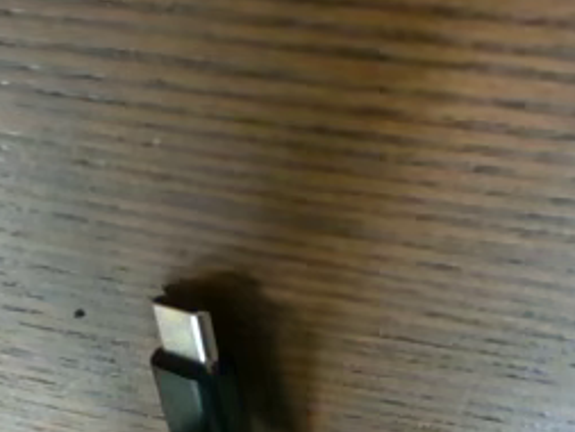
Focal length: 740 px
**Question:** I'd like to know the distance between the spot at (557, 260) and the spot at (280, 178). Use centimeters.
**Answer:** Close to 2.7 centimeters.

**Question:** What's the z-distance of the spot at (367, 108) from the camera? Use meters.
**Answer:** Roughly 0.067 meters.

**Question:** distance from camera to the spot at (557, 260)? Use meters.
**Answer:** 0.072 meters or so.

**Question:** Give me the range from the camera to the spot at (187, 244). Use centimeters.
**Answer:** Roughly 8.1 centimeters.

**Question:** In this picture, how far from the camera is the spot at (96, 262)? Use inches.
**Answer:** 3.3 inches.

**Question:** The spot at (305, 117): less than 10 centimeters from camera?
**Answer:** yes

